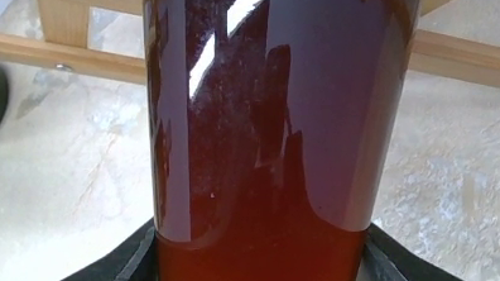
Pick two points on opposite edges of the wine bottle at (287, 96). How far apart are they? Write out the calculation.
Real size ≈ 4.8 cm
Opposite edges: (149, 89), (397, 103)
Size in the image = √((397 − 149)² + (103 − 89)²) = 248 px
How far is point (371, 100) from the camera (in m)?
0.103
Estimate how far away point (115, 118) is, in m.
0.356
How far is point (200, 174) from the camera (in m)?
0.102
